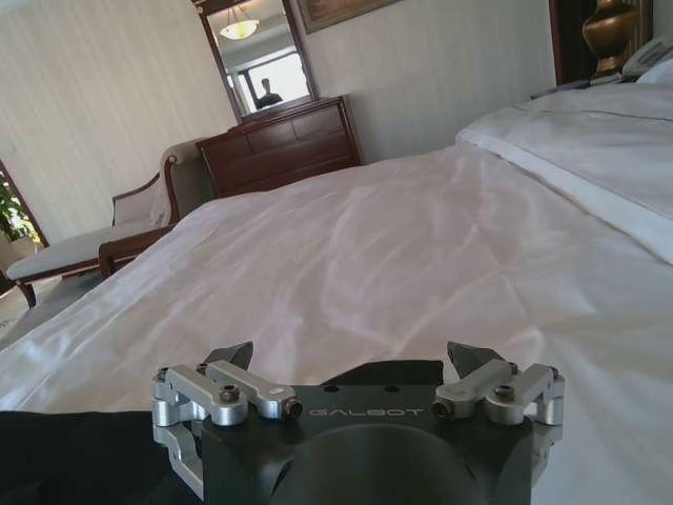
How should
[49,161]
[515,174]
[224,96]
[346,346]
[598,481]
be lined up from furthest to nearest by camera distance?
[49,161], [224,96], [515,174], [346,346], [598,481]

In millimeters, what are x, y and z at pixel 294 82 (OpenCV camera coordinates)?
(-286, -1366, 3236)

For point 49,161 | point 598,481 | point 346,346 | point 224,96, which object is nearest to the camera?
point 598,481

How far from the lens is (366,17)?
3.041 meters

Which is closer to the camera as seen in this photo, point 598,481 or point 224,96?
point 598,481

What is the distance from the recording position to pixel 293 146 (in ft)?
9.821

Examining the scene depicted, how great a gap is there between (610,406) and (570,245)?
0.262 m

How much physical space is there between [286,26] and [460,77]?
1369 millimetres

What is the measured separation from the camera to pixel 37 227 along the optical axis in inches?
157.85

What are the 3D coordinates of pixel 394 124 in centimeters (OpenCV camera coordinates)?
(51.0, -105.4, 330.4)

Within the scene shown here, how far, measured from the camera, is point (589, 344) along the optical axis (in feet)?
1.146

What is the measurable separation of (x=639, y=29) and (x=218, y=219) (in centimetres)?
207.1

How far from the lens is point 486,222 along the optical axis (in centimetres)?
66.5

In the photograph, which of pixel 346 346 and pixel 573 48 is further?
pixel 573 48

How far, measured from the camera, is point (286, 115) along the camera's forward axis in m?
2.917

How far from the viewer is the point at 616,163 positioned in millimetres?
568

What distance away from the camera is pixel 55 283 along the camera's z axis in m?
3.895

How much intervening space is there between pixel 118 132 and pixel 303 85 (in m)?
1.686

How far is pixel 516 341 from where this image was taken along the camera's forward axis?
0.385m

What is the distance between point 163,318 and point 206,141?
103.49 inches

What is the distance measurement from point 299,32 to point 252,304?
3.049 metres

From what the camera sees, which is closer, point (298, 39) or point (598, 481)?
point (598, 481)

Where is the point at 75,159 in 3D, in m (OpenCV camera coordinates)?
(-2.317, -0.875, 3.699)
